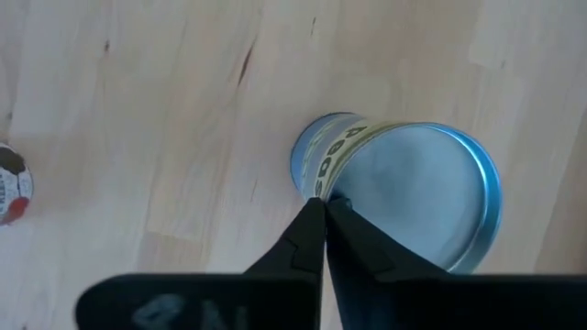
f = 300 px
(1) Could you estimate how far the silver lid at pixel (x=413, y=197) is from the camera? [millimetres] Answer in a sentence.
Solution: That's 119 mm.
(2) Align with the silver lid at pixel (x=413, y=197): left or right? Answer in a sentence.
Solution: That's right.
